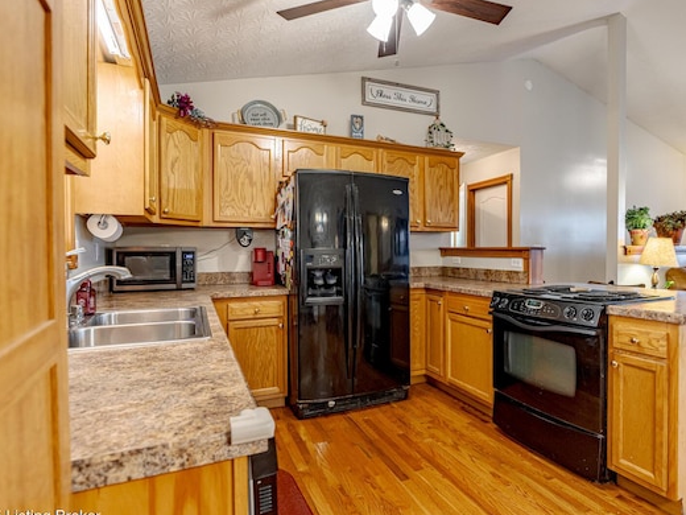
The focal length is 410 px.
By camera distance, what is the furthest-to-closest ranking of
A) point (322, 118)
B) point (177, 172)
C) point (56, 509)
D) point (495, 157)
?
point (495, 157) > point (322, 118) > point (177, 172) > point (56, 509)

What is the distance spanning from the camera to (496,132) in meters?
4.27

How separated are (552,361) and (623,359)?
1.19 ft

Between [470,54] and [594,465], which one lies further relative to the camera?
[470,54]

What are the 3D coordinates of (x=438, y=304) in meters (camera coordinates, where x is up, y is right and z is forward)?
(-0.38, 0.78, 3.26)

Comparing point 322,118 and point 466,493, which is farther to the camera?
point 322,118

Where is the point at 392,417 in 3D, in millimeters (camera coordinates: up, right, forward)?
(-1113, 350, 2804)

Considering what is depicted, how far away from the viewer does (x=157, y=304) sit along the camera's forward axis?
7.84 ft

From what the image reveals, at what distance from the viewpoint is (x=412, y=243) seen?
3981 mm

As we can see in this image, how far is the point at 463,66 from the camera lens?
408 centimetres

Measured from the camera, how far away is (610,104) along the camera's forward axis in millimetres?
3647

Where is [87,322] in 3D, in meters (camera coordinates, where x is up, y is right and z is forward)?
(-0.30, -1.18, 2.00)

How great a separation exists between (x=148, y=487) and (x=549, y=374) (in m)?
2.05

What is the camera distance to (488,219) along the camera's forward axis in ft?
16.8

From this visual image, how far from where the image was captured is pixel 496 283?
10.6 feet

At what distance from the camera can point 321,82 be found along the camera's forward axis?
3.58 m

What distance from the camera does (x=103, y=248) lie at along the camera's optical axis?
2890 millimetres

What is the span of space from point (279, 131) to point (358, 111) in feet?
2.79

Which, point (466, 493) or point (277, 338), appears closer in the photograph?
point (466, 493)

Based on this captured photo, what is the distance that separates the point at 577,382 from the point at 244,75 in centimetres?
314

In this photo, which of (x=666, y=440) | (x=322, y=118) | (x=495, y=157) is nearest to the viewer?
(x=666, y=440)

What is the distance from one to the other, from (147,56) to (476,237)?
440 cm

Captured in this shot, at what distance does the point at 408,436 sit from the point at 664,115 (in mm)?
5480
